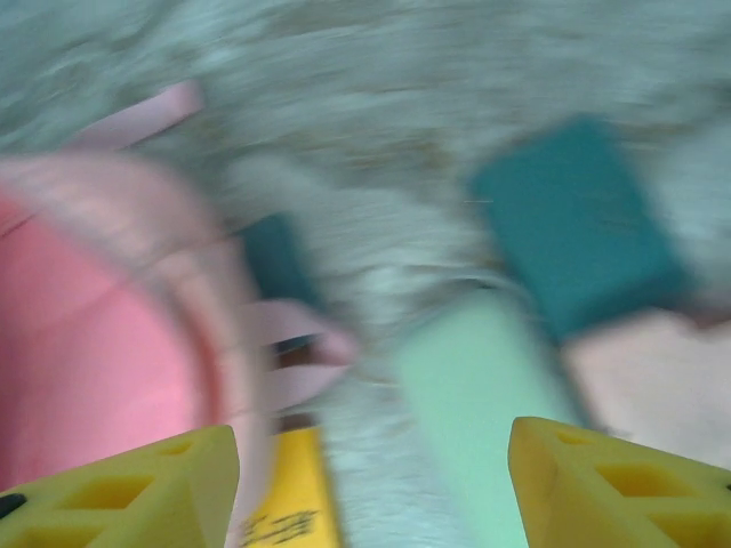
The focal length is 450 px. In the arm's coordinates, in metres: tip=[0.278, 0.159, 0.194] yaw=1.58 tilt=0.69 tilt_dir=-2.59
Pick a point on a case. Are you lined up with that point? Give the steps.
Case: pixel (480, 400)
Where the gripper would land if lowered straight down: (481, 379)
Offset right in the image ≈ -0.001 m
Offset up in the image ≈ -0.010 m
Image right, in the arm's axes = (cos(yaw), sin(yaw)) = (cos(1.58), sin(1.58)) = (-0.009, 1.000)
Image up, in the arm's axes = (-sin(yaw), cos(yaw)) = (-1.000, -0.009)
Move = offset right × image right + offset up × image up = -0.001 × (-0.009, 1.000) + (-0.010) × (-1.000, -0.009) = (0.010, -0.001) m
New position = tip + move = (0.278, 0.159) + (0.010, -0.001) = (0.288, 0.158) m
Length of the move = √(0.010² + (-0.001)²) = 0.010 m
Lined up (within 0.02 m)? 0.010 < 0.02, so yes
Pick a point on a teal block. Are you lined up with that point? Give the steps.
Teal block: pixel (571, 223)
Where the gripper would land if lowered straight down: (481, 379)
Offset right in the image ≈ 0.047 m
Offset up in the image ≈ 0.079 m
Image right, in the arm's axes = (cos(yaw), sin(yaw)) = (cos(1.58), sin(1.58)) = (-0.009, 1.000)
Image up, in the arm's axes = (-sin(yaw), cos(yaw)) = (-1.000, -0.009)
Move = offset right × image right + offset up × image up = 0.047 × (-0.009, 1.000) + 0.079 × (-1.000, -0.009) = (-0.079, 0.046) m
New position = tip + move = (0.278, 0.159) + (-0.079, 0.046) = (0.199, 0.205) m
Length of the move = √((-0.079)² + 0.046²) = 0.091 m
Lined up (within 0.02 m)? 0.091 ≥ 0.02, so no
